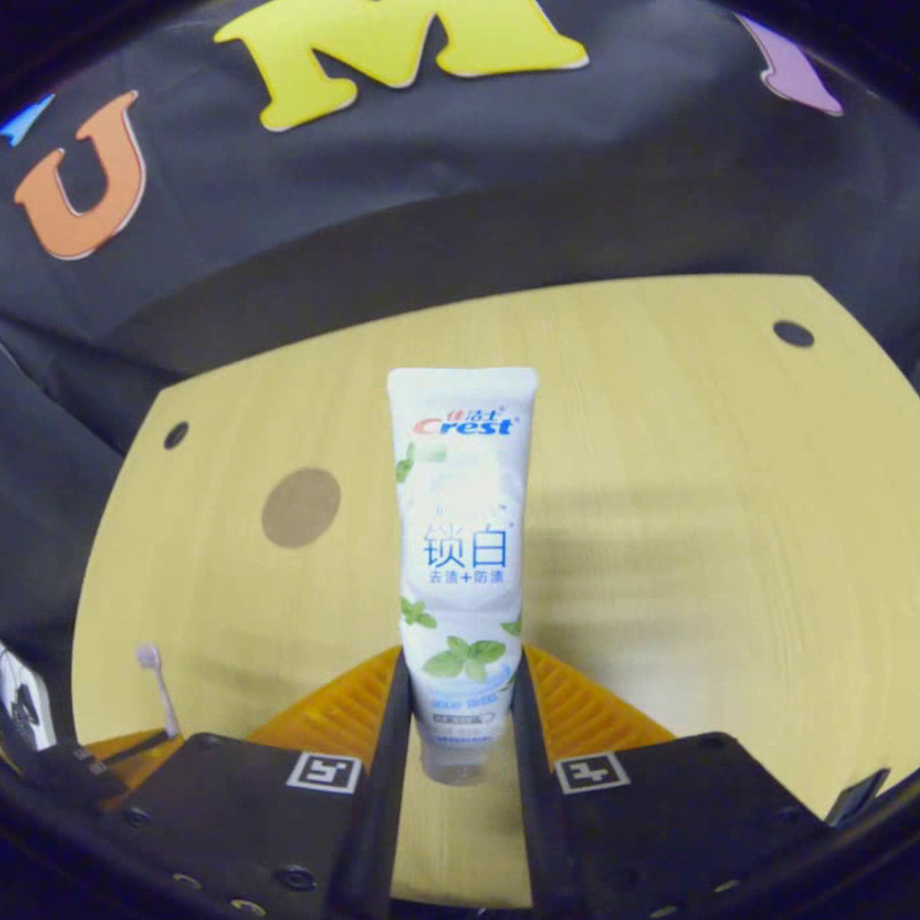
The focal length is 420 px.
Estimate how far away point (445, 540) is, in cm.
11.4
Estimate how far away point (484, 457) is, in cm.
11.4
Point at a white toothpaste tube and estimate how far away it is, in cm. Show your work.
Location: (458, 540)
Edge pixels: (399, 576), (521, 576)
Span in the image = 521 - 399 = 122 px
True span ≈ 3.5 cm
Depth = focal length · true span / span in the image = 420 · 3.5 / 122 = 12.0 cm
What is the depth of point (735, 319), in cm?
43.2
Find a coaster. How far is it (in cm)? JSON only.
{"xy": [302, 507], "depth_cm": 41.7}
